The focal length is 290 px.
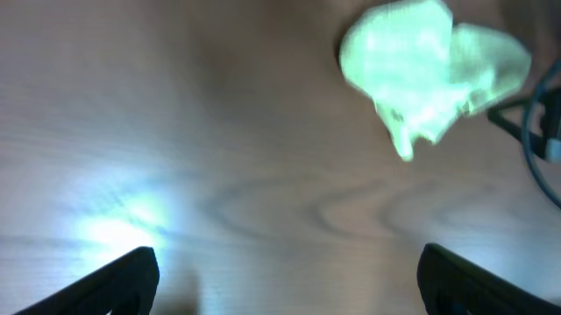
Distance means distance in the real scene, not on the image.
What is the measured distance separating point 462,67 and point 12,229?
0.486 m

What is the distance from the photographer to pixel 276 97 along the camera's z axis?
293 millimetres

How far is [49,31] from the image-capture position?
22.7 cm

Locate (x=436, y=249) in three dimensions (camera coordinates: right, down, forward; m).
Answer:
(0.044, 0.027, 0.082)

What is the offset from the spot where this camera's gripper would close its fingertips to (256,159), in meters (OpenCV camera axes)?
(-0.026, -0.032, 0.200)

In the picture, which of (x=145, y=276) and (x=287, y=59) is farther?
(x=287, y=59)

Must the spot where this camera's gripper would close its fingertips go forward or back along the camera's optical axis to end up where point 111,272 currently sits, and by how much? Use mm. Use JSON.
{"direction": "back", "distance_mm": 21}

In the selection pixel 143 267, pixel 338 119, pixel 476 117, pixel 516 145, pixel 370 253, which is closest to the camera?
pixel 143 267

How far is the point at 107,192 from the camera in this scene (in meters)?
0.255

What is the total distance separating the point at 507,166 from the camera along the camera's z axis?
41.8cm

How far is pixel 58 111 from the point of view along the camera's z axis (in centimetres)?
23.5

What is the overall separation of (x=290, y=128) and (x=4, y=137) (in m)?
0.244

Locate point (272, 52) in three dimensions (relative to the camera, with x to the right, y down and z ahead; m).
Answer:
(-0.011, -0.107, 0.286)

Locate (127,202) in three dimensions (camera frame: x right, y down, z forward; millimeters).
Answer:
(-144, 41, 262)

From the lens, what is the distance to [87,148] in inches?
9.67

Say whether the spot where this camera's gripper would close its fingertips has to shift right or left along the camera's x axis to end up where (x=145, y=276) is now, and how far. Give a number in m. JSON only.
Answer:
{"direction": "left", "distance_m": 0.043}

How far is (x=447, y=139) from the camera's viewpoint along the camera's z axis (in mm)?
374

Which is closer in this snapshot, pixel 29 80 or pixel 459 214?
pixel 29 80

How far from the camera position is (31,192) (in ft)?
0.777

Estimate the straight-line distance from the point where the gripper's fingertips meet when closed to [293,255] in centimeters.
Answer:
24.2

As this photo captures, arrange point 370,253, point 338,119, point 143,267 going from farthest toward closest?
point 370,253
point 338,119
point 143,267

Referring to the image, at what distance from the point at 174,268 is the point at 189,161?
109mm

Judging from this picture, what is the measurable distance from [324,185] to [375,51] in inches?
6.09

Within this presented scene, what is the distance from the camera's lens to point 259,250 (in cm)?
31.0

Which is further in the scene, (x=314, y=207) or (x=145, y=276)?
(x=314, y=207)

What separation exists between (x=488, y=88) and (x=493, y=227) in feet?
0.718
